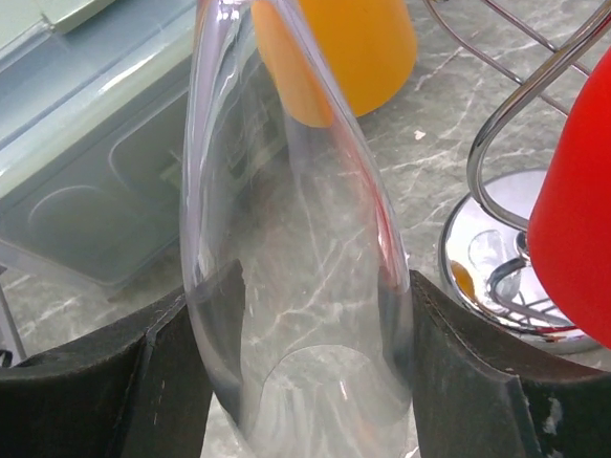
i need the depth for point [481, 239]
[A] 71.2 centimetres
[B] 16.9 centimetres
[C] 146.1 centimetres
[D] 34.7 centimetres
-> D
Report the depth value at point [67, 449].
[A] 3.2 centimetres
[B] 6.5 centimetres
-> B
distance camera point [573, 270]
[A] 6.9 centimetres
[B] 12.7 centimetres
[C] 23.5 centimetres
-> B
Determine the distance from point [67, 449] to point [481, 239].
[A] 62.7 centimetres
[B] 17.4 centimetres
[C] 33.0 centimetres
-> C
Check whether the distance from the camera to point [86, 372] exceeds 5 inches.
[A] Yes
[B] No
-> B
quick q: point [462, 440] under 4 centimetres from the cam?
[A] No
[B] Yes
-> A
